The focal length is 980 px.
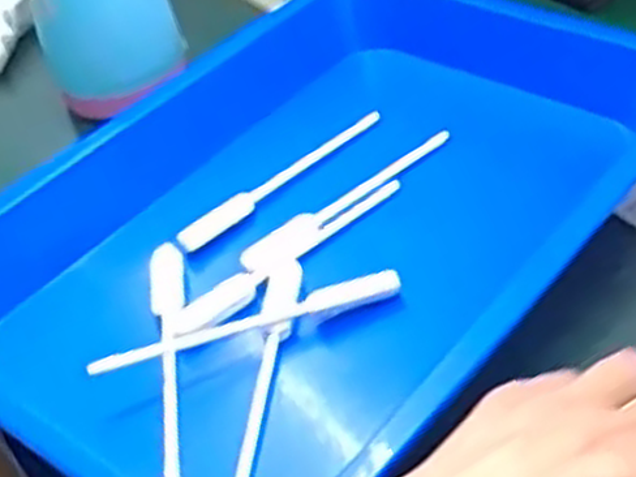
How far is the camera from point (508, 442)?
30.0 cm

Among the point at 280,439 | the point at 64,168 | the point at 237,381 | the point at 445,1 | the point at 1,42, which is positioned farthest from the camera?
the point at 1,42

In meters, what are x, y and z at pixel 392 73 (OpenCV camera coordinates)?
(0.047, -0.103, 0.607)

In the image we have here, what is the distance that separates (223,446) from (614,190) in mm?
218

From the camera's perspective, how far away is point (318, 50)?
621 millimetres

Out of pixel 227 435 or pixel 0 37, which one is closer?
pixel 227 435

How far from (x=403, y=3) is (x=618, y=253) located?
0.228 metres

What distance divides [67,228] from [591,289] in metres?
0.276

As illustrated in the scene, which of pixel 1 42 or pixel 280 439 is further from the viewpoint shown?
pixel 1 42

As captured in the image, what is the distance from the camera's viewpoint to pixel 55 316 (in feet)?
1.722

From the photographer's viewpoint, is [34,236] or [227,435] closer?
[227,435]

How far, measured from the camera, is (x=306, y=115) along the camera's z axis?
0.611 m

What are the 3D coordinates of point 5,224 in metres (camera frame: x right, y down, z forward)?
(-0.155, -0.007, 0.514)

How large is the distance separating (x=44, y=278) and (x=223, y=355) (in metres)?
0.114

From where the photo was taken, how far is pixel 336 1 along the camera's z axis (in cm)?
61.3

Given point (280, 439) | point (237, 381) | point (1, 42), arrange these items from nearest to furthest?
point (280, 439) → point (237, 381) → point (1, 42)

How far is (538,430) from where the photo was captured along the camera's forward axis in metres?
0.301

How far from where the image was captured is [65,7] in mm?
630

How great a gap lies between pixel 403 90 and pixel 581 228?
0.201 meters

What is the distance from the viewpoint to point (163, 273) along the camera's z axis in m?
0.501

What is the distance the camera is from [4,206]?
1.679 ft

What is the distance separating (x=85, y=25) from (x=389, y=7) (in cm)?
19.6

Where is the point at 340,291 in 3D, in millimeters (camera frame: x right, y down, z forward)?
(11, 25, 466)
